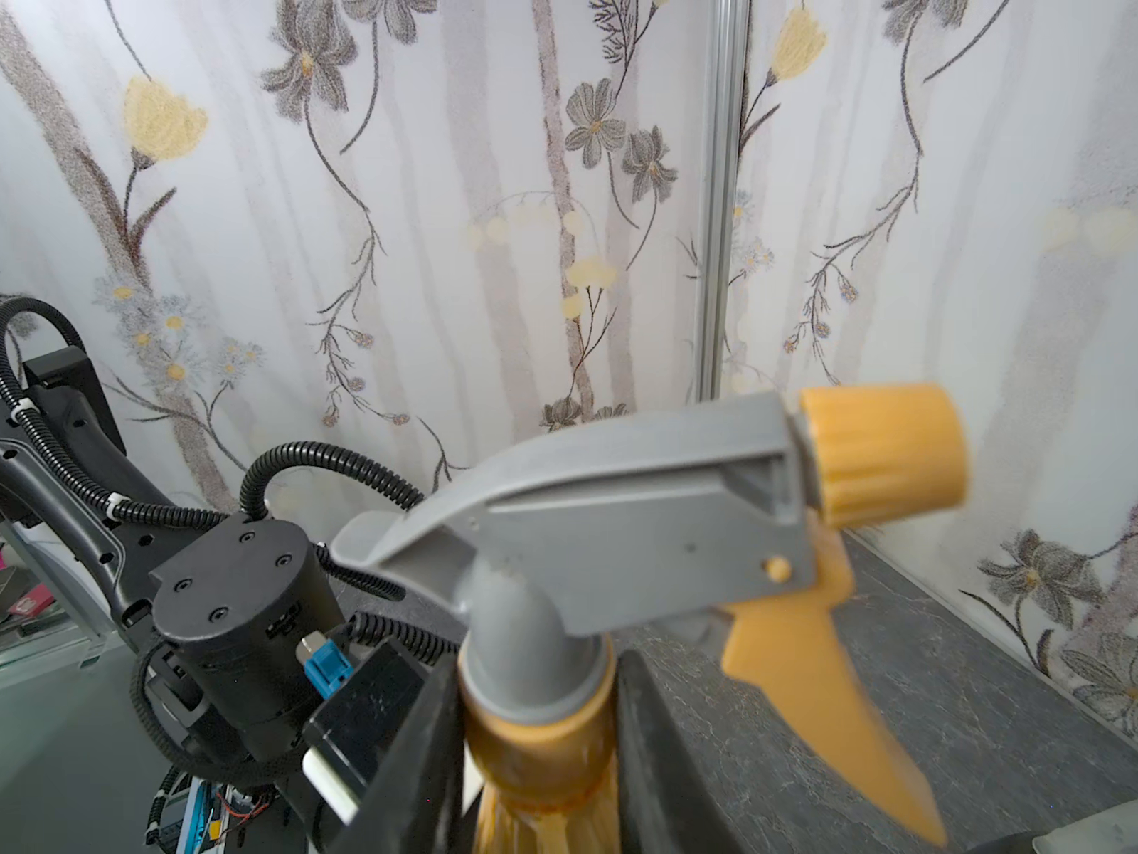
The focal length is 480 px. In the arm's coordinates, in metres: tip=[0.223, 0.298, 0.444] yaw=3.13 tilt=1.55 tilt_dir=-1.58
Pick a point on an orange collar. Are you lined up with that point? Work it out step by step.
Orange collar: pixel (542, 745)
Where the gripper would land if lowered vertically: (534, 690)
Gap right in the picture ≈ 0.002 m
Gap up in the picture ≈ -0.013 m
Picture right, in the arm's axes = (cos(yaw), sin(yaw)) = (cos(3.13), sin(3.13)) = (-1.000, 0.012)
Picture up, in the arm's axes = (-sin(yaw), cos(yaw)) = (-0.012, -1.000)
Move = gap right × picture right + gap up × picture up = 0.002 × (-1.000, 0.012) + (-0.013) × (-0.012, -1.000) = (-0.002, 0.013) m
New position = tip + move = (0.223, 0.298) + (-0.002, 0.013) = (0.221, 0.311) m
Distance to move = √((-0.002)² + 0.013²) = 0.013 m
Lined up (within 0.02 m)? 0.013 < 0.02, so yes
